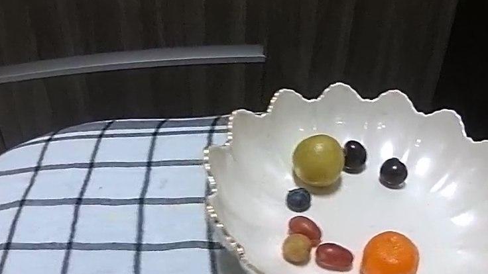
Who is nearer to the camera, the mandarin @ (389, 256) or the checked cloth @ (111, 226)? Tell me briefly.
The mandarin, it seems.
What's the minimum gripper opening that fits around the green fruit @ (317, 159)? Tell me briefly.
Just about 4.6 centimetres.
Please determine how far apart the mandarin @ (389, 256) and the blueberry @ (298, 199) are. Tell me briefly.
Somewhere around 10.2 centimetres.
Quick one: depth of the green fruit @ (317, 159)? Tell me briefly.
Looks like 35.8 centimetres.
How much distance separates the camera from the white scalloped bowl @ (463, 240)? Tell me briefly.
That's 32.2 centimetres.
